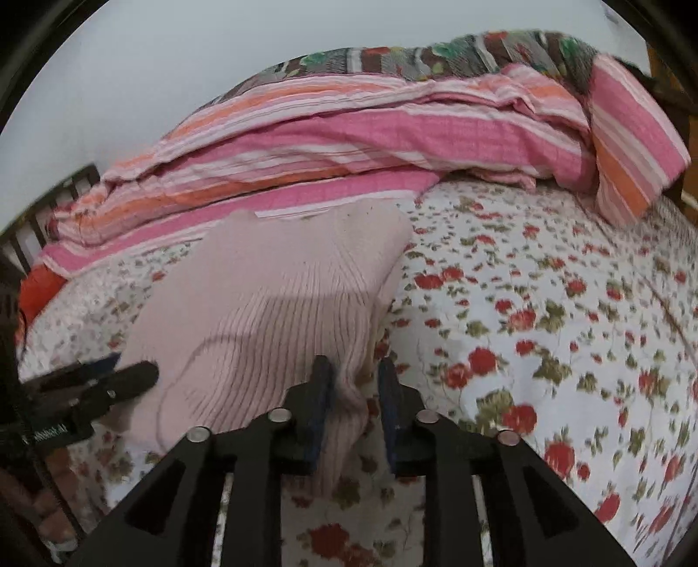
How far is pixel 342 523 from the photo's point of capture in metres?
0.090

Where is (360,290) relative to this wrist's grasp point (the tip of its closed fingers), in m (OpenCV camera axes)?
(0.002, -0.040, 0.028)

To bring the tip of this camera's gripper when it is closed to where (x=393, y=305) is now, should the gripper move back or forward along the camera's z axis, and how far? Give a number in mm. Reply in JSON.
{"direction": "forward", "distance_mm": 64}

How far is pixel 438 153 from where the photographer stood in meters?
0.345

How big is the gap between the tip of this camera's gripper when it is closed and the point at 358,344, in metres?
0.013

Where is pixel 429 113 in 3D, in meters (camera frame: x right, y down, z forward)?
(0.113, -0.275, 0.324)

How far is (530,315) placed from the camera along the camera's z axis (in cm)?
15.7

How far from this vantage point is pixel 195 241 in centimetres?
39.5

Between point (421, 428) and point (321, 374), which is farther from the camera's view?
point (321, 374)

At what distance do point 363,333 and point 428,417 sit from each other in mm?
65

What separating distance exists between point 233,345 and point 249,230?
0.173 metres

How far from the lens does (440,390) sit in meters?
0.130

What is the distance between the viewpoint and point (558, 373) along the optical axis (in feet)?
0.390

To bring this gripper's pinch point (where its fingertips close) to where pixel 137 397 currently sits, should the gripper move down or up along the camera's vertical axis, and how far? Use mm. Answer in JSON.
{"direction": "down", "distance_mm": 28}

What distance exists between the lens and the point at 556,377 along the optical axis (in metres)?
0.117

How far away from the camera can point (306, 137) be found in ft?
1.187

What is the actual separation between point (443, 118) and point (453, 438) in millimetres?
410

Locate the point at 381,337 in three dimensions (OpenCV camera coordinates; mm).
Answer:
(17, 26, 170)

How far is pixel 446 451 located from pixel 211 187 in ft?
1.716

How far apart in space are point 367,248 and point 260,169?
325mm

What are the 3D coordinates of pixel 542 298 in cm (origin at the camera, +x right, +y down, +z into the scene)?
(14.2, 0.1, 16.8)

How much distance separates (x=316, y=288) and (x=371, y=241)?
58 mm

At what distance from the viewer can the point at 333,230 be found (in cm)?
22.1

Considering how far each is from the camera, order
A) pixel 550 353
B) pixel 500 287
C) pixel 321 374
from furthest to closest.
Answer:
pixel 500 287 → pixel 550 353 → pixel 321 374

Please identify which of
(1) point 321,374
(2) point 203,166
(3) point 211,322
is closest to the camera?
(1) point 321,374

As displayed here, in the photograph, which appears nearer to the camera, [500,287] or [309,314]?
[309,314]

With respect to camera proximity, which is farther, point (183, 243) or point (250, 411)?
point (183, 243)
